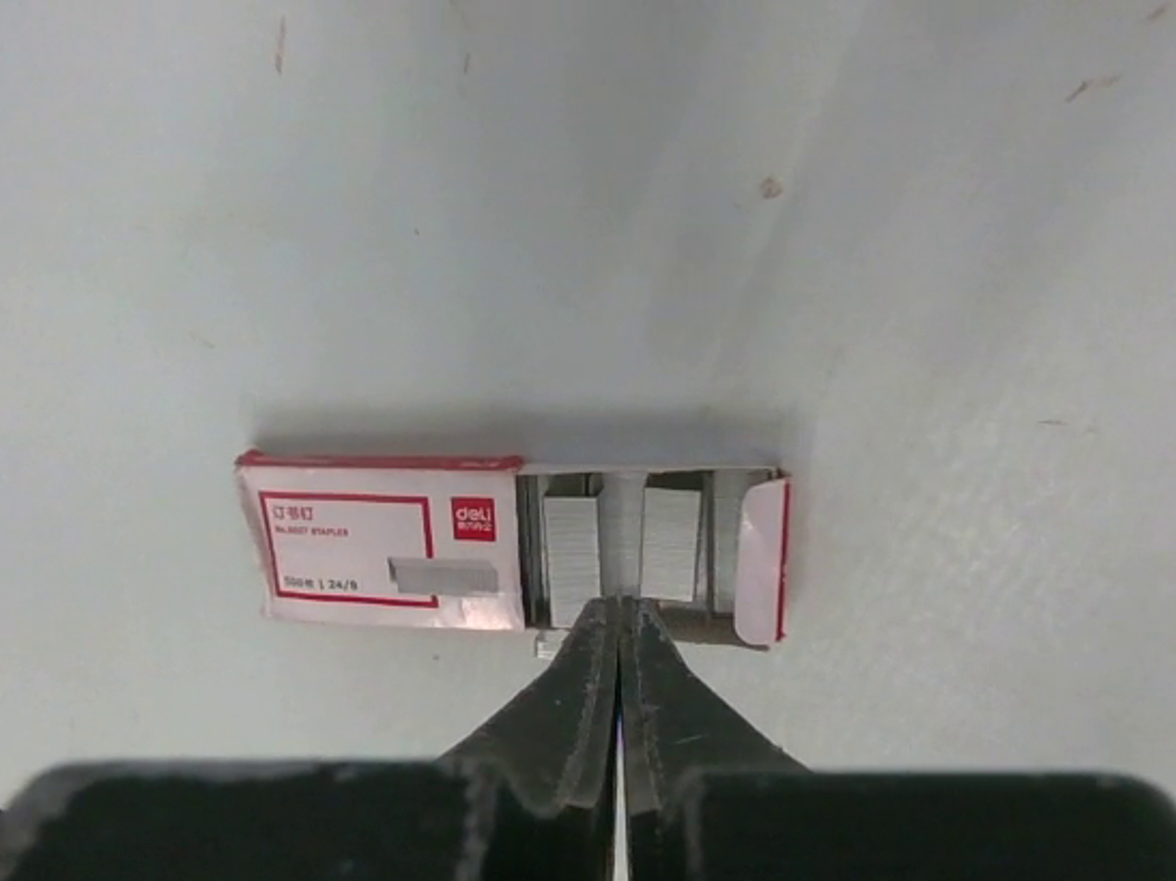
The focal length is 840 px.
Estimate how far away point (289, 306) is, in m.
0.188
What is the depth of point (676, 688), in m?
0.100
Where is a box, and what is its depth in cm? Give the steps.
Location: (370, 542)
Endpoints: (254, 537), (784, 556)
Size in the image = √((784 - 254)² + (556 - 537)²) = 530 px
True size ≈ 12.3 cm
Distance from the camera = focal length × true size / size in the image = 840 × 12.3 / 530 = 19.5 cm
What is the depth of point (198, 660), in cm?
22.4
